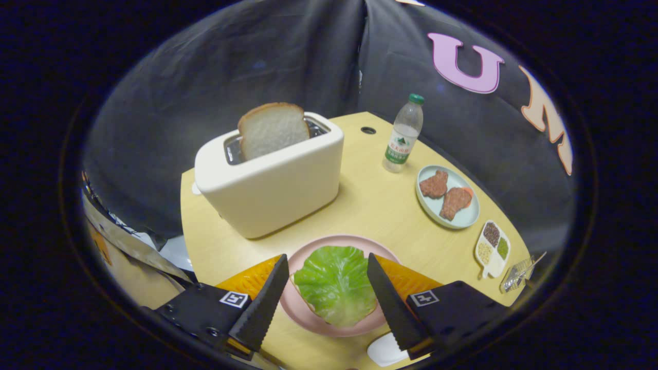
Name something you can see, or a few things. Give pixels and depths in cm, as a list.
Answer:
- cream toaster (270,180): 19.4 cm
- crinkled green leaf (336,283): 20.3 cm
- pink plate (308,313): 19.2 cm
- bread (274,131): 20.4 cm

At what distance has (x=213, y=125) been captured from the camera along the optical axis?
50.3cm

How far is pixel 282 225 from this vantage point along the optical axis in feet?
0.961

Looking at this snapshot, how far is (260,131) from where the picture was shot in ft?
0.638

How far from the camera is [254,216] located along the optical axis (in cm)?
22.9

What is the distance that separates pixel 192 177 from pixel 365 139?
0.570 m

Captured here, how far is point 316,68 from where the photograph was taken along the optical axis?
515mm

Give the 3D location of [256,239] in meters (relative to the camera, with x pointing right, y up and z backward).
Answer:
(-0.146, -0.104, -0.284)

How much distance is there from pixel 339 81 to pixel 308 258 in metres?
0.774

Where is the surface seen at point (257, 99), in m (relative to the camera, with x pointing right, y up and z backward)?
(-0.302, 0.421, -0.523)

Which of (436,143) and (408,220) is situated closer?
(408,220)

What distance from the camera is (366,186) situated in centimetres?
38.8

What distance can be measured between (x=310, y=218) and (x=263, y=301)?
0.841 ft

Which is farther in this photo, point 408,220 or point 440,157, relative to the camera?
point 440,157

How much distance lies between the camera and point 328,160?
0.237 metres

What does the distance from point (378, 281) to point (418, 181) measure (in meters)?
0.320

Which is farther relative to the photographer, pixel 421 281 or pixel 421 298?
pixel 421 281

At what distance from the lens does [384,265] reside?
0.119 meters
